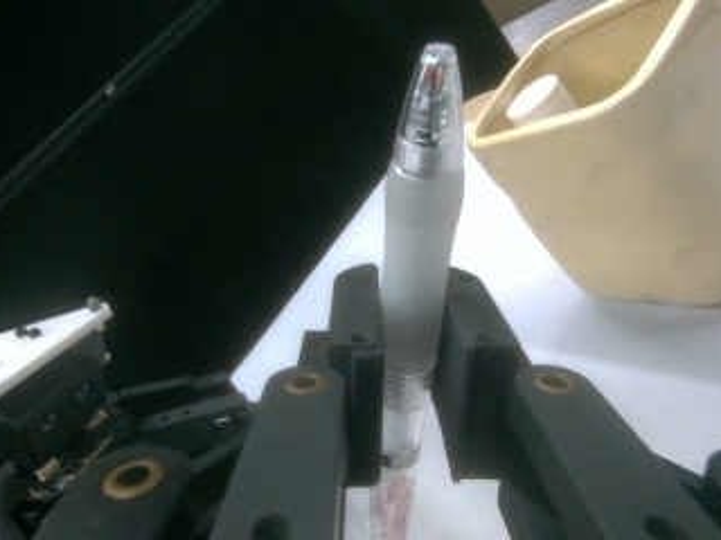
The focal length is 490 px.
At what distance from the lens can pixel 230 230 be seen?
1.247 metres

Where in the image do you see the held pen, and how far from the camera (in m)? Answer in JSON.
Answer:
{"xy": [417, 246], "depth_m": 0.078}

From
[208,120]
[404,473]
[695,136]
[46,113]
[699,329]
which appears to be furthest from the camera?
[208,120]

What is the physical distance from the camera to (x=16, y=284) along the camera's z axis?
104.8cm

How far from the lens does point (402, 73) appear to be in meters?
1.440

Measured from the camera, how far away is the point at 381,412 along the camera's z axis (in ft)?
0.253

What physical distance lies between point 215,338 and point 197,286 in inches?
5.51

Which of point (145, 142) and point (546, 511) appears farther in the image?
point (145, 142)

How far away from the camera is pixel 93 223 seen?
1106 millimetres

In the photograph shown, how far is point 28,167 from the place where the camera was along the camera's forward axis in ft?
3.445

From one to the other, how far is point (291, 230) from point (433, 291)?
126.1 centimetres

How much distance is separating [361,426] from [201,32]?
53.13 inches

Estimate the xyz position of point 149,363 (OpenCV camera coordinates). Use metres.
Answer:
(-0.508, 0.226, 1.178)

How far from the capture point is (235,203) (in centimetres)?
125.0

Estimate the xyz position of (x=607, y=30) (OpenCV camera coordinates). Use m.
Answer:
(0.108, -0.105, 0.212)

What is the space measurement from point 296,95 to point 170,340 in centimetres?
71.8

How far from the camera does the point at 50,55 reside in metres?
1.070

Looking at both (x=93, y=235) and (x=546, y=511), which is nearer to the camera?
(x=546, y=511)
